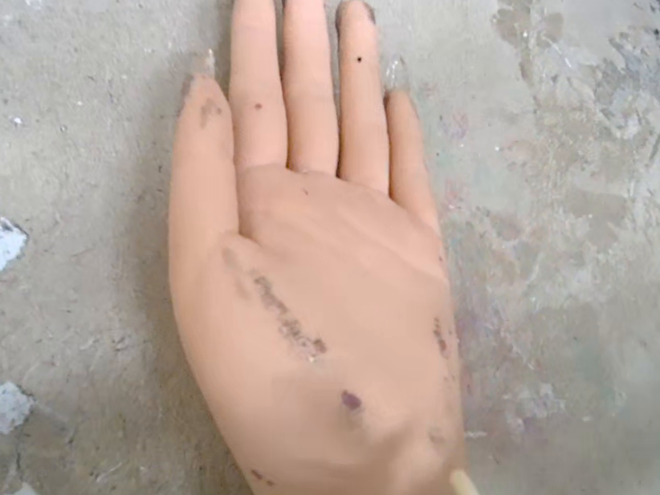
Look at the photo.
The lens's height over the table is 15.4 cm.
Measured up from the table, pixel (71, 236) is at 0.0 cm.
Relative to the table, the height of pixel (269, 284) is 4.0 cm.
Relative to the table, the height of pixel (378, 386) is 4.5 cm.
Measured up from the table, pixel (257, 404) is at 3.9 cm.
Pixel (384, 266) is 3.5 cm above the table.
